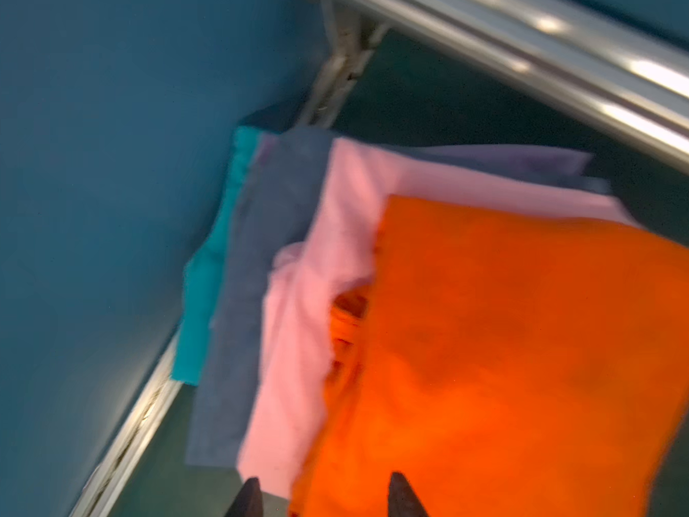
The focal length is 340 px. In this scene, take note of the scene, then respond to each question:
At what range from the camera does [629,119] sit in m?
0.194

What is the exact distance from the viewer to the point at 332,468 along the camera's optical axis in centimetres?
17.4

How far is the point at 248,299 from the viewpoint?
216 millimetres

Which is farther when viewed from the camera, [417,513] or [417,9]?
[417,9]

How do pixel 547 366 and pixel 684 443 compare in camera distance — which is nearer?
pixel 547 366

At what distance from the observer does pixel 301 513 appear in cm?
17.8

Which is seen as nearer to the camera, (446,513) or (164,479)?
(446,513)

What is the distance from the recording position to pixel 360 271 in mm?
191

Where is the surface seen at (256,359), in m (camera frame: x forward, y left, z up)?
(0.211, 0.055, -0.059)

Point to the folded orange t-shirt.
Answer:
[501, 380]

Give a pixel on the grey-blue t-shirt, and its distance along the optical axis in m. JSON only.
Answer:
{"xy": [262, 273], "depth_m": 0.218}

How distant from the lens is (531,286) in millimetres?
174

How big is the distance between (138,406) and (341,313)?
0.807 feet

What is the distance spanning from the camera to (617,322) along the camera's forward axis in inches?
6.56

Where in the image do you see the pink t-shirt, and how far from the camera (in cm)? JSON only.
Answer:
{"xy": [342, 209], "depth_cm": 19.0}

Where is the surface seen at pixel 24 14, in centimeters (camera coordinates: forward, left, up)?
(13.4, 13.1, 9.3)

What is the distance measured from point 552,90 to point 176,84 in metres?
0.219

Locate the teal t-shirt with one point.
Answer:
(203, 295)

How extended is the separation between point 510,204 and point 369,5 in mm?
140

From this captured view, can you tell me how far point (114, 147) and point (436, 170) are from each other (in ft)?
0.594

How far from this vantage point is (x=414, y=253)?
18.5 cm
